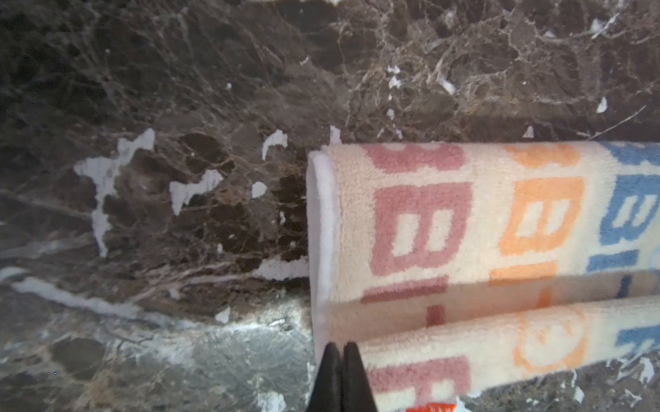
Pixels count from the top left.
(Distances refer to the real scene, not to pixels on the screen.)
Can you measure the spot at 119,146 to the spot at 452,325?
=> 5.5 in
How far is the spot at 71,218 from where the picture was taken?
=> 3.9 in
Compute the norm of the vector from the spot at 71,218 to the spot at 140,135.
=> 1.4 in
